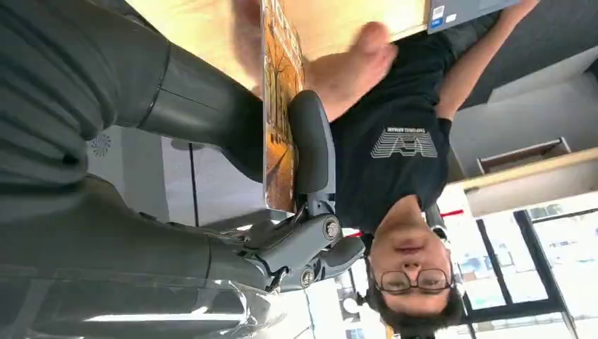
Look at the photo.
Query: I'd like the distance from the camera to the point at (388,114).
Result: 72 cm.
Query: What's the camera's distance to the point at (377,207)?
Result: Around 69 cm.
Query: Distance of the point at (194,44) from camera < 100 cm? Return a boolean.
Result: True
Query: How far does the point at (421,190) lie from the point of view of this shot?
Result: It's roughly 69 cm from the lens.
